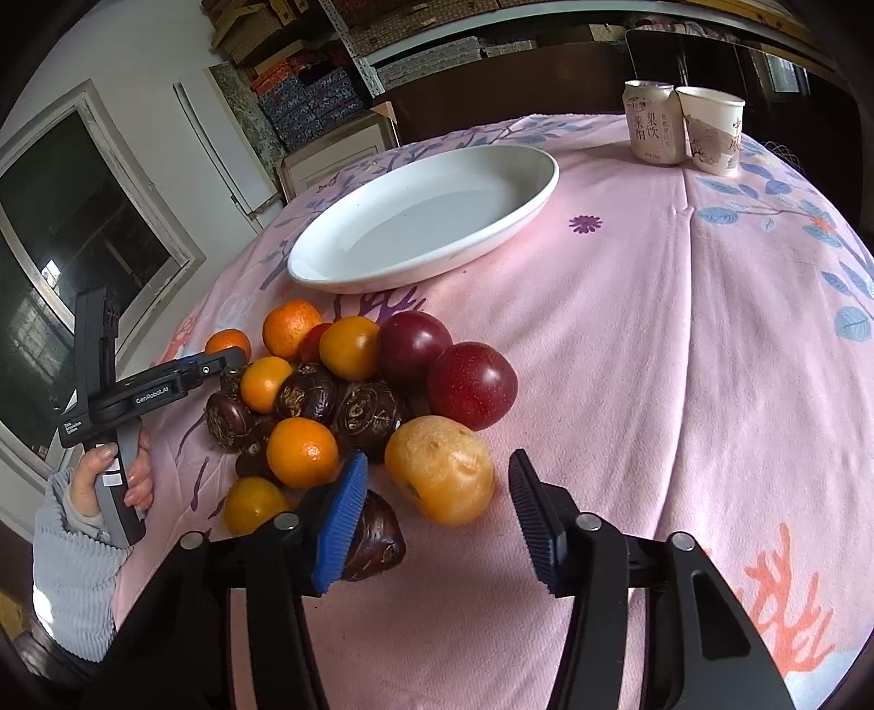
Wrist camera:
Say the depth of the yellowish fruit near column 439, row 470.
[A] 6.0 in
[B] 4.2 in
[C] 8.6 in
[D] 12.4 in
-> [B]
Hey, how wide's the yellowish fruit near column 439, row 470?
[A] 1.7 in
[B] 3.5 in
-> [A]
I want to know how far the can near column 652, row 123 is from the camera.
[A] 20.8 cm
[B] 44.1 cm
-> [A]
